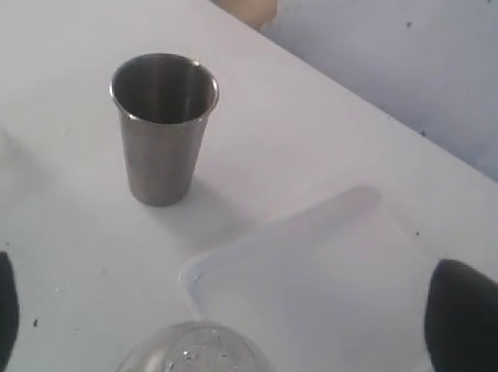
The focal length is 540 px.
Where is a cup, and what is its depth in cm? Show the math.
Position in the image: (165, 93)
Endpoints: (157, 54), (185, 194)
Size in the image = sqrt((185 - 157)^2 + (194 - 54)^2) = 143 px
Actual size ≈ 13.1 cm
Distance from the camera = focal length * actual size / size in the image = 540 * 13.1 / 143 = 49.5 cm
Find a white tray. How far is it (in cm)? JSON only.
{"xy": [323, 285], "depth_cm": 47.6}
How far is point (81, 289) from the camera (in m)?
0.454
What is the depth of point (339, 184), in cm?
55.8
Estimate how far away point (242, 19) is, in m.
0.767
